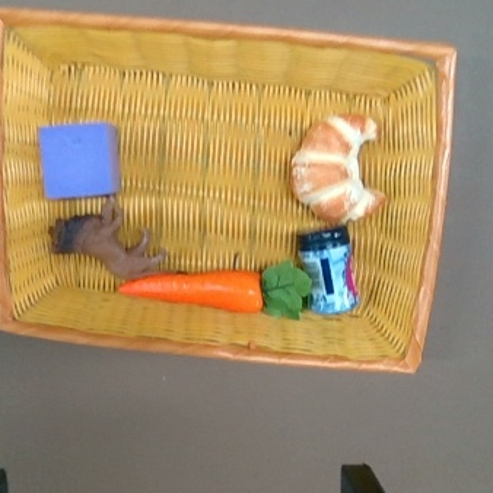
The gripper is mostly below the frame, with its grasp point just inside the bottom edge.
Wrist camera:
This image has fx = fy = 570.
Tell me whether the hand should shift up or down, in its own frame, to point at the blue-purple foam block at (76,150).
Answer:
up
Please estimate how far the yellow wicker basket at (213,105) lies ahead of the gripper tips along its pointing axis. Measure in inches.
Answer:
15.5 inches
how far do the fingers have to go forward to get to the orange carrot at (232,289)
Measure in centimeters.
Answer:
37.8 centimeters
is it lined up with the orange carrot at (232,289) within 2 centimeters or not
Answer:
no
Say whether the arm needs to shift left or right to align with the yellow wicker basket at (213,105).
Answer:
right
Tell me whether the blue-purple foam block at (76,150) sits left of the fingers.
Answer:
yes
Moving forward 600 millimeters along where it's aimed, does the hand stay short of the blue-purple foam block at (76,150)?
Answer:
no
